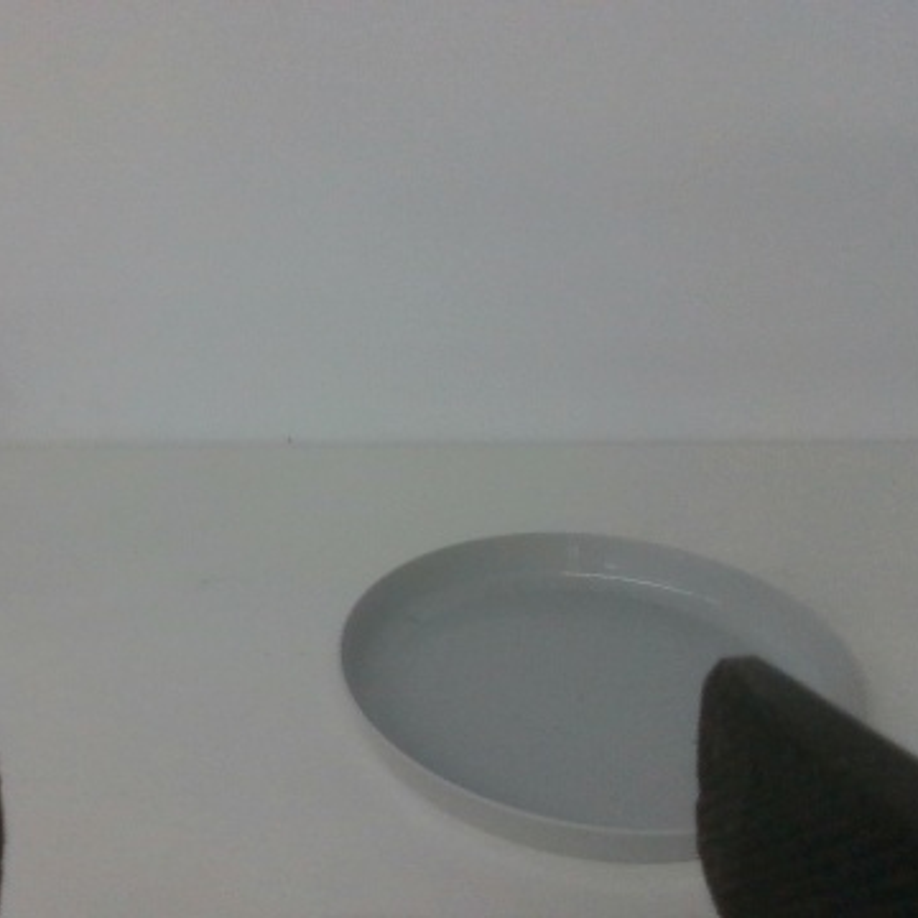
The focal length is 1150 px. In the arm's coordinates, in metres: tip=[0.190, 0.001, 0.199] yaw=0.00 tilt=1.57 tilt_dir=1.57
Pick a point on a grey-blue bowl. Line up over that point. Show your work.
Grey-blue bowl: pixel (603, 677)
Going straight down, the gripper lands: below the picture
Gap right in the picture ≈ 0.099 m
Gap up in the picture ≈ 0.268 m
Picture right, in the arm's axes = (cos(yaw), sin(yaw)) = (cos(0.00), sin(0.00)) = (1.000, 0.000)
Picture up, in the arm's axes = (-sin(yaw), cos(yaw)) = (0.000, 1.000)
Move = gap right × picture right + gap up × picture up = 0.099 × (1.000, 0.000) + 0.268 × (0.000, 1.000) = (0.099, 0.268) m
Target = tip + move = (0.190, 0.001) + (0.099, 0.268) = (0.289, 0.269) m
Length of the move = √(0.099² + 0.268²) = 0.286 m
Lined up before the move (within 0.02 m)? 0.286 ≥ 0.02, so no
